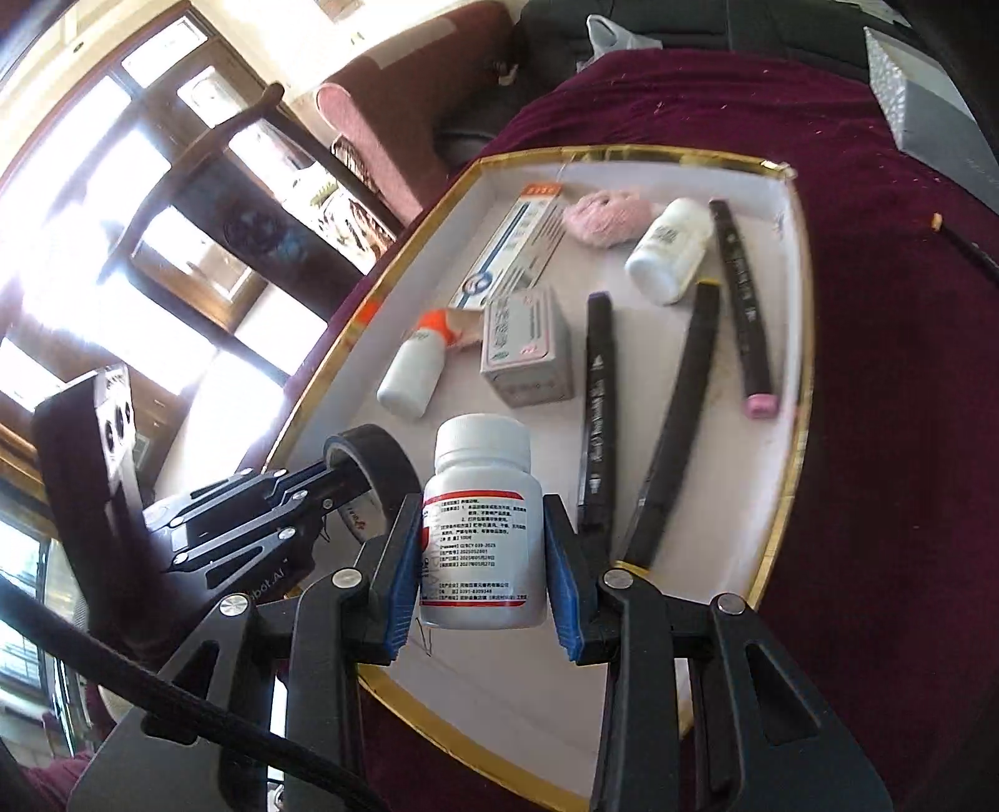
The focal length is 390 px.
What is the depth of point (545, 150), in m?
0.224
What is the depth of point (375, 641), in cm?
6.5
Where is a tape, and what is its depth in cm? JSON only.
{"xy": [374, 450], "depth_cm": 14.6}
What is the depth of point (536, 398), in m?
0.177
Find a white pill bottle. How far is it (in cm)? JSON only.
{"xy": [480, 531], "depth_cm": 9.4}
